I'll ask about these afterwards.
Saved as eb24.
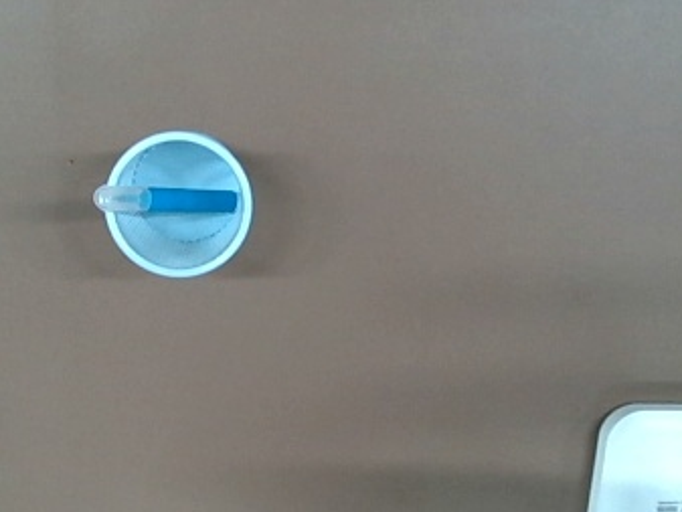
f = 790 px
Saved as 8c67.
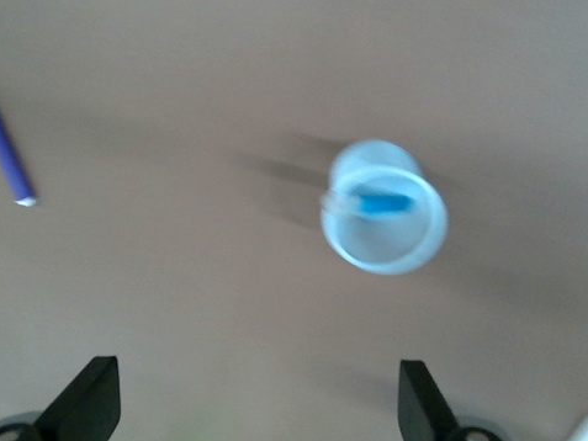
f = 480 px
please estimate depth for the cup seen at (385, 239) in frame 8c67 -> 17.1 in
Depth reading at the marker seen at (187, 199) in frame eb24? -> 20.5 in
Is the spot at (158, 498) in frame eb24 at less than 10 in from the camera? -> no
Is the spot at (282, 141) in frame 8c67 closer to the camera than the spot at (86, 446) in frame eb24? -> yes
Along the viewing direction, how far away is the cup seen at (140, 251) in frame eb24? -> 19.4 in
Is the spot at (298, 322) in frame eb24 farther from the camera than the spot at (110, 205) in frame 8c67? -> yes
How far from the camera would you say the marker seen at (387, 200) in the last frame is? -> 16.7 in
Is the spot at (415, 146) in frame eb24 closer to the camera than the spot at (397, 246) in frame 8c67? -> no
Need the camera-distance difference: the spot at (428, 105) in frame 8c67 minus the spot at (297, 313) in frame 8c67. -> -4.2 in
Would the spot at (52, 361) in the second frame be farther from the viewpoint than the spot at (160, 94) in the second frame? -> yes
